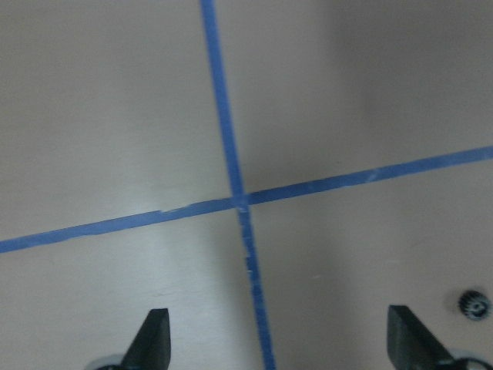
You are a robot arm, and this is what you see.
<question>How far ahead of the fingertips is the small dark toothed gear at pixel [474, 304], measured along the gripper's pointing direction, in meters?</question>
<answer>0.122 m</answer>
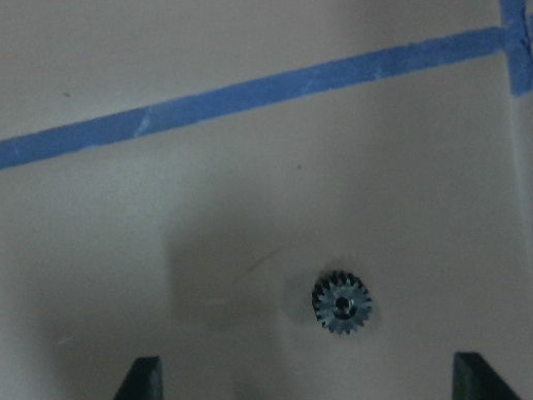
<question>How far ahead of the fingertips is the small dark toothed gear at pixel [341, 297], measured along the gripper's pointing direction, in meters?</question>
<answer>0.025 m</answer>
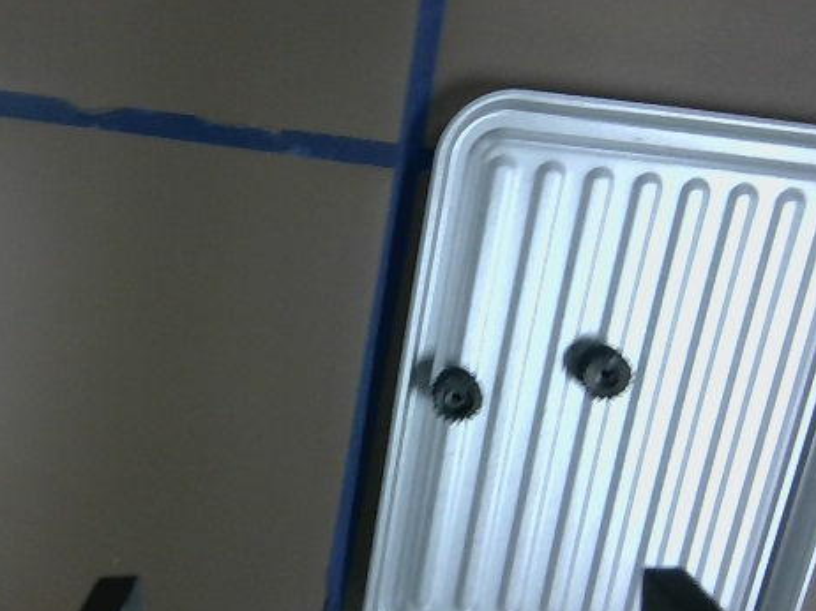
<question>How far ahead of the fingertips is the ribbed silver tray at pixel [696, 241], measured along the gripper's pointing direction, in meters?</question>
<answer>0.177 m</answer>
